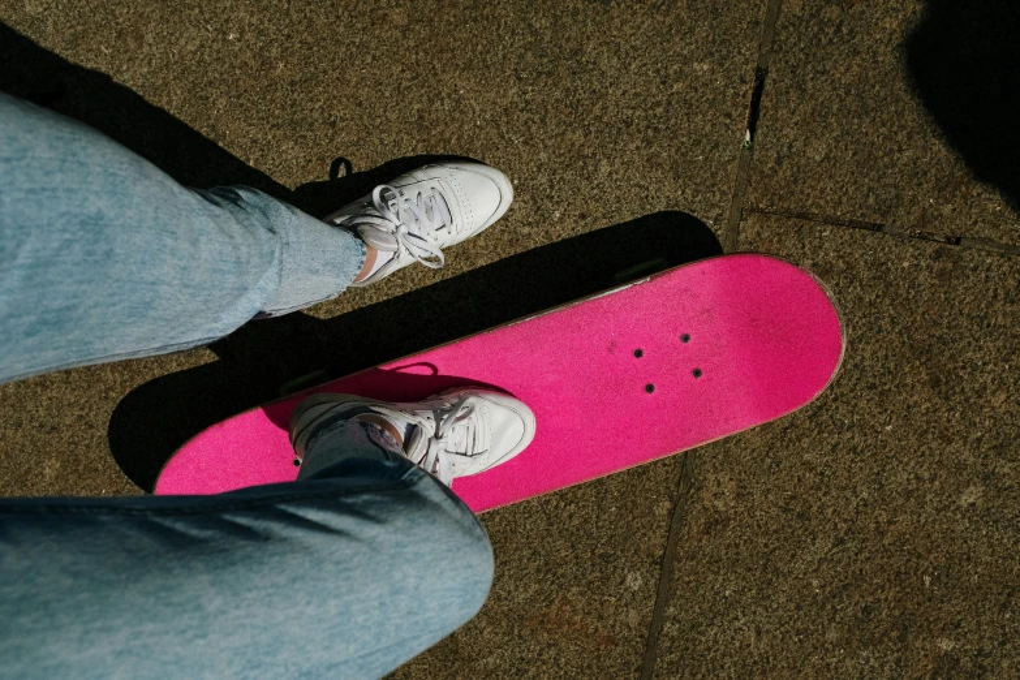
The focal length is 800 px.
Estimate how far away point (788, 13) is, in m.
0.90
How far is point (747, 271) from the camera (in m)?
0.88
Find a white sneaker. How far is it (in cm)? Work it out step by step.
Position in the image: (434, 426)
Endpoints: (291, 416), (533, 434)
Size in pixels = √((533 − 291)² + (434 − 416)²) = 243 px
Actual size ≈ 26.0 cm
Distance from the camera = focal length × actual size / size in pixels = 800 × 26.0 / 243 = 85.6 cm
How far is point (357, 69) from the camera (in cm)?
92.5
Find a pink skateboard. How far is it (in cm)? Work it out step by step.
Position in the image: (588, 379)
Endpoints: (160, 473), (838, 327)
Size in pixels = √((838 − 160)² + (473 − 327)²) = 694 px
Actual size ≈ 77.0 cm
Distance from the camera = focal length × actual size / size in pixels = 800 × 77.0 / 694 = 88.8 cm
